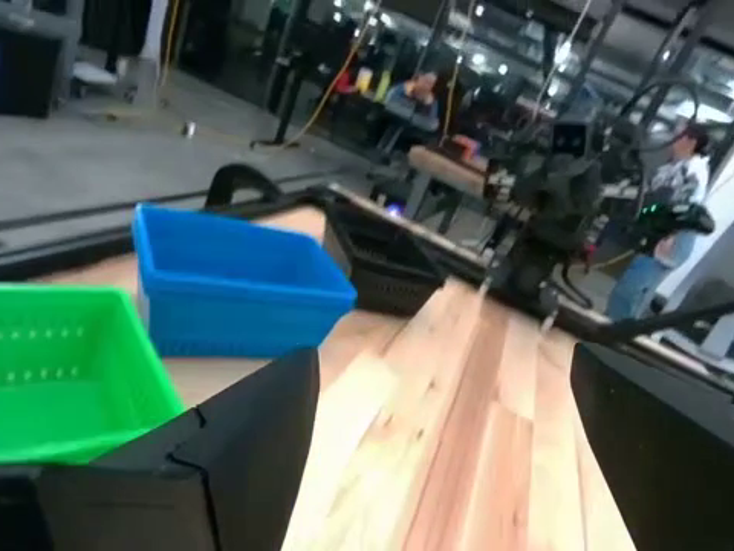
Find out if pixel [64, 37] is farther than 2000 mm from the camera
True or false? True
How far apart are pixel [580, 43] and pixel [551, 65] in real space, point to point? Close to 34.7 cm.
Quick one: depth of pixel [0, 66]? Roughly 293.4 cm from the viewpoint.
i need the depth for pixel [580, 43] Roughly 449.7 cm from the viewpoint.
